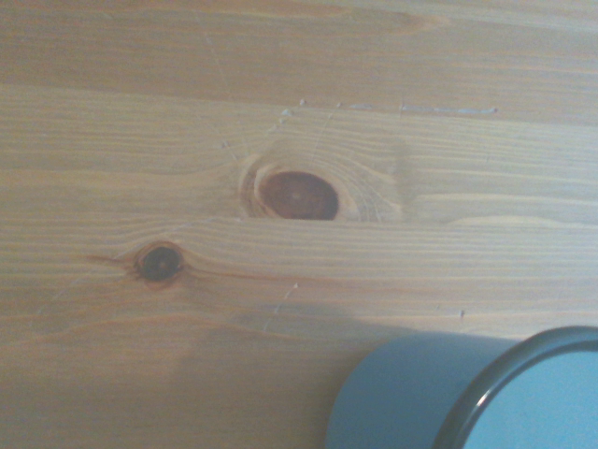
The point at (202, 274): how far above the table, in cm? 0.0
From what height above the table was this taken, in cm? 21.1
